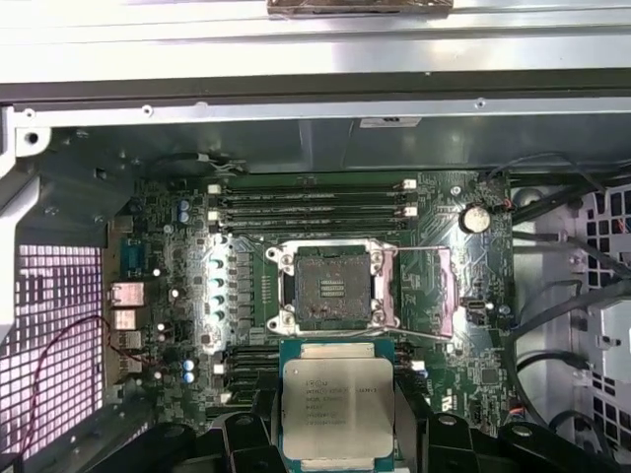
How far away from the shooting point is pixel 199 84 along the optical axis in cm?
16.1

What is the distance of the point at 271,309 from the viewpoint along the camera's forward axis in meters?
0.307

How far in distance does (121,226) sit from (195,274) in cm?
6.5

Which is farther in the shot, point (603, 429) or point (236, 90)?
point (603, 429)

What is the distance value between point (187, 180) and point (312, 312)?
0.144 meters

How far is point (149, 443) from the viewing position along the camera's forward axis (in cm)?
9.8

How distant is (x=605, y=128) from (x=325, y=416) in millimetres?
190

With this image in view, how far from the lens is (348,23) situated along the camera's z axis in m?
0.337

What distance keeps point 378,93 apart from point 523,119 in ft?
0.217

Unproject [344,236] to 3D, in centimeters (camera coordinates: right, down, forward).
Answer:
(2.4, -0.4, 30.7)

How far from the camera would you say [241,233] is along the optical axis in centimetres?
30.9

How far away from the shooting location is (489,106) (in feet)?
0.527

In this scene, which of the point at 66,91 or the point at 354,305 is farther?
the point at 354,305

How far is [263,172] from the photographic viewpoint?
31.0cm

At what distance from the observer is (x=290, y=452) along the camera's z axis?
0.485ft

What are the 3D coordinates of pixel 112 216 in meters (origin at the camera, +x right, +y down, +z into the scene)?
(-0.136, -0.017, 0.262)

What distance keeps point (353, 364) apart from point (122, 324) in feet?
0.658

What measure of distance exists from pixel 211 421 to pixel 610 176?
0.357 meters

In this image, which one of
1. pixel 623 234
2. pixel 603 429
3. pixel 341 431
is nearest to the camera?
pixel 341 431

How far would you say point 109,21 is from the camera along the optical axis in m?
0.337

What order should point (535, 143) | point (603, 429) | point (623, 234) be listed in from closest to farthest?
1. point (535, 143)
2. point (623, 234)
3. point (603, 429)

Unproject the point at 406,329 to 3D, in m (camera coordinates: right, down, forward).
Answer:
(0.073, 0.069, 0.306)
